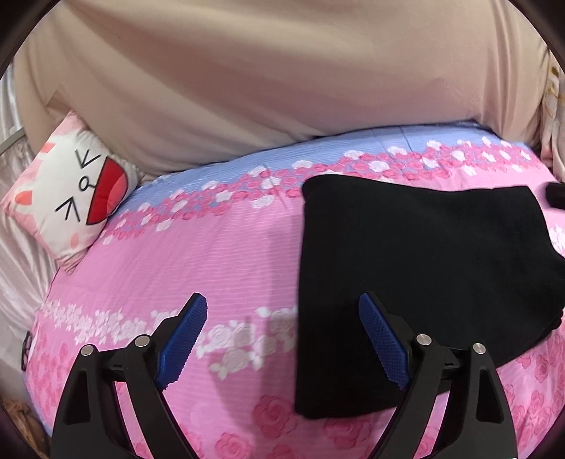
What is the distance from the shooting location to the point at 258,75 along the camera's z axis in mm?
286

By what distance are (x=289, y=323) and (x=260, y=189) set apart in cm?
24.2

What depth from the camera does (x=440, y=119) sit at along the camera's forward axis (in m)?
0.356

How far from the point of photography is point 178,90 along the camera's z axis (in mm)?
318

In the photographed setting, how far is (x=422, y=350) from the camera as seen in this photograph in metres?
0.062

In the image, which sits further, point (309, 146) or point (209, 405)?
point (309, 146)

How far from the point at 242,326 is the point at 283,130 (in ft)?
1.244

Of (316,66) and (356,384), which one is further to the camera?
(316,66)

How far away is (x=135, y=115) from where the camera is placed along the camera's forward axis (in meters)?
0.345

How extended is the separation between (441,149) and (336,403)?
465 millimetres

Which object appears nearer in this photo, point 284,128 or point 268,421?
point 268,421

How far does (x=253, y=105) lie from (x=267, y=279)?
317 millimetres

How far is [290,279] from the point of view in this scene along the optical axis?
220 millimetres

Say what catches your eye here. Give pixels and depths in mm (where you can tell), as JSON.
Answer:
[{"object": "black pants", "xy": [416, 282], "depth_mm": 128}, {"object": "beige sheet", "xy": [282, 88], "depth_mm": 309}, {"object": "pink floral bedspread", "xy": [212, 254], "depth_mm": 273}, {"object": "cat-face cushion", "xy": [67, 198]}]

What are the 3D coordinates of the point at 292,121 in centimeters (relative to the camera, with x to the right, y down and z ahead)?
(1.7, -22.6, 38.7)

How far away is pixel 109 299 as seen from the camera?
0.251m

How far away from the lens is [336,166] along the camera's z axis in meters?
0.365

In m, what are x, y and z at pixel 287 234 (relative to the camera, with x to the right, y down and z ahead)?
(0.005, -0.001, 0.269)
